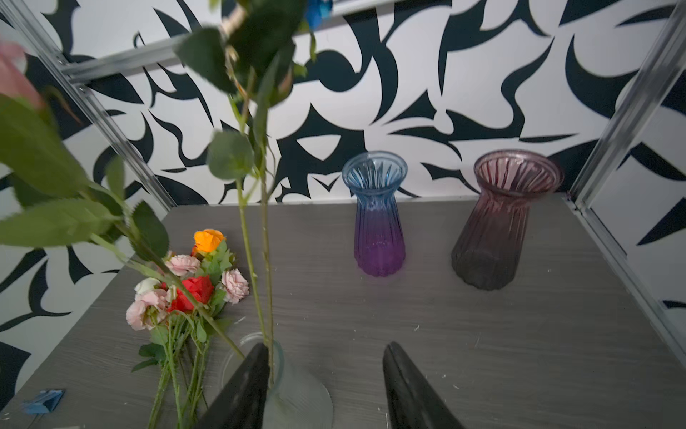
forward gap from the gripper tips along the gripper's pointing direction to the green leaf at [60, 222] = 2.4 in.
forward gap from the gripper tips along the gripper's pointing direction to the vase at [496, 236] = 9.7 in.
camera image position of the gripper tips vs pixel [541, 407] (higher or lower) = Higher.
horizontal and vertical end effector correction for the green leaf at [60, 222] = 6.0 in left, 0.9 in up.
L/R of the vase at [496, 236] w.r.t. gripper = Right.
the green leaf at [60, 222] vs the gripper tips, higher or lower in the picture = Higher.
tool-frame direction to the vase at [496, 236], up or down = Down.
